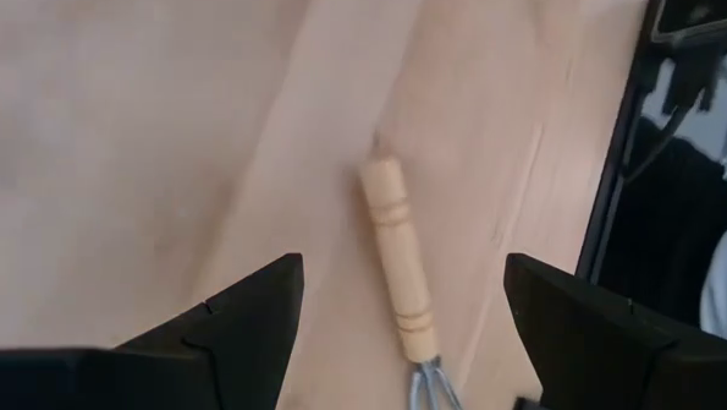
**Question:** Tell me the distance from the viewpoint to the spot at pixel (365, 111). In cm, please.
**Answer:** Roughly 18.2 cm

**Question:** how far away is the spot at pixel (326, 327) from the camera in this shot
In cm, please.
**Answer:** Roughly 17.9 cm

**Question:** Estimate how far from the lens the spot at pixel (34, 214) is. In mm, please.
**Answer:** Roughly 132 mm

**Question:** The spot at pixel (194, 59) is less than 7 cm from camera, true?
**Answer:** Nope

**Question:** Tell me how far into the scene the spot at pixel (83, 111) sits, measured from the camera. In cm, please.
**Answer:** Roughly 13.6 cm

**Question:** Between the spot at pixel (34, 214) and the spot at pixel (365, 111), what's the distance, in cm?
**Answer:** Roughly 12.9 cm

